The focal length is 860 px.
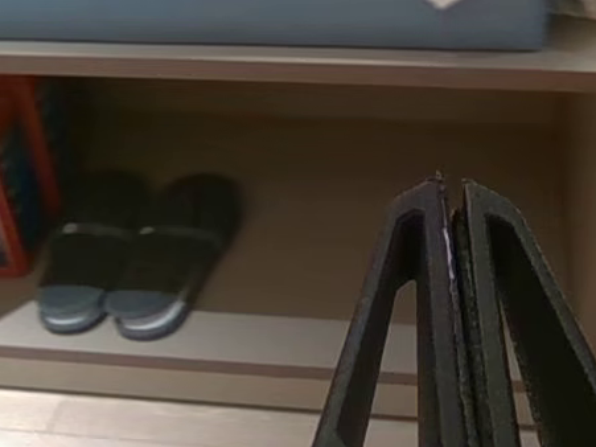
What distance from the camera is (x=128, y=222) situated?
107.3 centimetres

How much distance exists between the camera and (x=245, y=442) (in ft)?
3.050

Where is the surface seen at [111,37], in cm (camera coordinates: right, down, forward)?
(-15.2, -15.4, 73.4)

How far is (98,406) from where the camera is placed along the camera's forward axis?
984 mm

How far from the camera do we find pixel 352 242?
1.066 meters

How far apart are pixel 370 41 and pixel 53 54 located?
0.262 m

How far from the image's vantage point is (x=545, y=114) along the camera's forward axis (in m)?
1.210

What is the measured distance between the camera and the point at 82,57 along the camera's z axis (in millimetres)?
724

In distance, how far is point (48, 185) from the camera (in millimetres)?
1105

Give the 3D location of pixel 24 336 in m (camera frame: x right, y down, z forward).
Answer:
(-0.301, 0.126, 0.985)

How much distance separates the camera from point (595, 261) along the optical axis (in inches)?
30.33

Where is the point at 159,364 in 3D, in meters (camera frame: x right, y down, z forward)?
(-0.148, 0.153, 0.950)

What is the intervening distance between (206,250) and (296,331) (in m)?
0.160

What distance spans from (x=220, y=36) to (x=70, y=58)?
12.3 centimetres

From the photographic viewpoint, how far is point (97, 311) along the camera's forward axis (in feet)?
3.201
